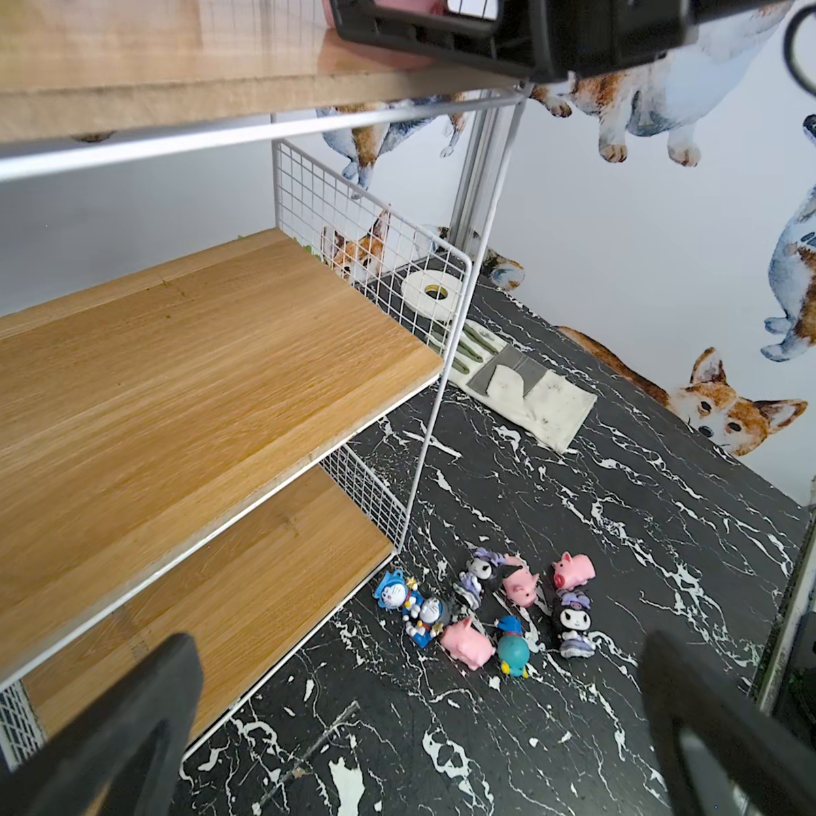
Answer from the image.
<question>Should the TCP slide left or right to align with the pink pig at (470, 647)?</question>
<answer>right</answer>
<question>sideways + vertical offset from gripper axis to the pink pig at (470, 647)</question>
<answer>right: 43 mm, down: 284 mm</answer>
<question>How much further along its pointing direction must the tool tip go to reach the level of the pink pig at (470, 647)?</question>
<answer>209 mm</answer>
